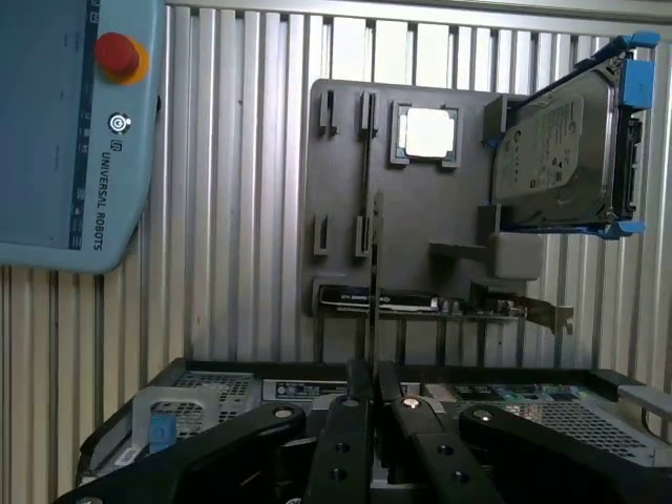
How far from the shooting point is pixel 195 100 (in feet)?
1.24

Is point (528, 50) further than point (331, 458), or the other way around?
point (528, 50)

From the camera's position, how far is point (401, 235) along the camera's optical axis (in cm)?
38.3

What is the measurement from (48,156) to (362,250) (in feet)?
0.88

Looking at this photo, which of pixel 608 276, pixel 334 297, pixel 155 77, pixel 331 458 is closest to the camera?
pixel 331 458

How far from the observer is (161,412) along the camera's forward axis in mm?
245

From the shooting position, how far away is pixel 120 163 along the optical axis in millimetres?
330

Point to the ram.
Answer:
[376,264]

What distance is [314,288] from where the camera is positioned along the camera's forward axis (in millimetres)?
361

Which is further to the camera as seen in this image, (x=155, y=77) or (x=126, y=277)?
(x=126, y=277)

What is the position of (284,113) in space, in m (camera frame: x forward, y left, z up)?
(0.383, 0.047, 0.133)

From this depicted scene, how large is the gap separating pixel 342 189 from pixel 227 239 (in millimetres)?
116

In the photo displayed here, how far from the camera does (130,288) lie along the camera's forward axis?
0.37 metres

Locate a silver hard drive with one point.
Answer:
(558, 141)

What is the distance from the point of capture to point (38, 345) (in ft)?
1.21

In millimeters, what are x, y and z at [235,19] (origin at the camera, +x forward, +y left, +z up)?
(380, 92, 220)

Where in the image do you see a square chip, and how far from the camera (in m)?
(428, 134), 0.367 m

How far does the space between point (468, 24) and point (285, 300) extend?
0.32 m

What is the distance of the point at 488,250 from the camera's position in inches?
10.23

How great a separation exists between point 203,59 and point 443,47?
0.22m
